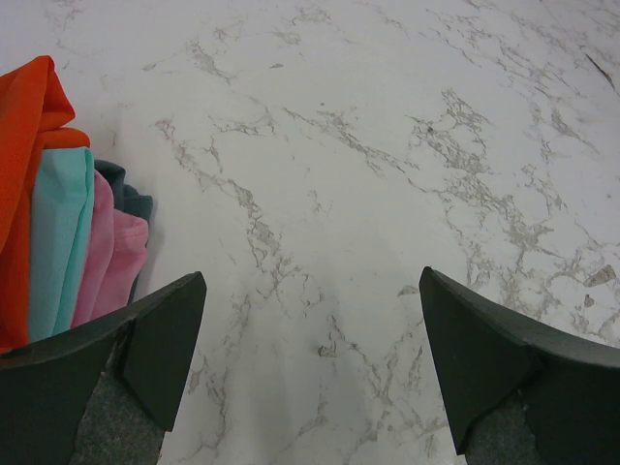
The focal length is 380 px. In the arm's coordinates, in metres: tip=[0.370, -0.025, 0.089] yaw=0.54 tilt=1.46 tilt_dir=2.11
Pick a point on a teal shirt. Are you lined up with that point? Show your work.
Teal shirt: pixel (63, 194)
Going straight down, the gripper lands at: (311, 341)
Error right in the picture: about -0.117 m
Error up in the picture: about 0.048 m
Picture right, in the arm's axes = (cos(yaw), sin(yaw)) = (cos(0.54), sin(0.54)) = (0.858, 0.514)
Picture up, in the arm's axes = (-sin(yaw), cos(yaw)) = (-0.514, 0.858)
Move = error right * picture right + error up * picture up = -0.117 * (0.858, 0.514) + 0.048 * (-0.514, 0.858) = (-0.125, -0.019) m
Target = tip + move = (0.370, -0.025) + (-0.125, -0.019) = (0.245, -0.044) m
Length of the move = sqrt((-0.125)^2 + (-0.019)^2) = 0.126 m
Lined up (within 0.02 m)? 0.126 >= 0.02, so no
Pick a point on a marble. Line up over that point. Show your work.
Marble: pixel (325, 149)
Going straight down, the gripper lands at: (311, 341)
Error right in the picture: about 0.011 m
Error up in the picture: about 0.144 m
Picture right, in the arm's axes = (cos(yaw), sin(yaw)) = (cos(0.54), sin(0.54)) = (0.858, 0.514)
Picture up, in the arm's axes = (-sin(yaw), cos(yaw)) = (-0.514, 0.858)
Move = error right * picture right + error up * picture up = 0.011 * (0.858, 0.514) + 0.144 * (-0.514, 0.858) = (-0.065, 0.129) m
Target = tip + move = (0.370, -0.025) + (-0.065, 0.129) = (0.305, 0.104) m
Length of the move = sqrt((-0.065)^2 + 0.129^2) = 0.144 m
Already lined up (within 0.02 m)? 0.144 >= 0.02, so no
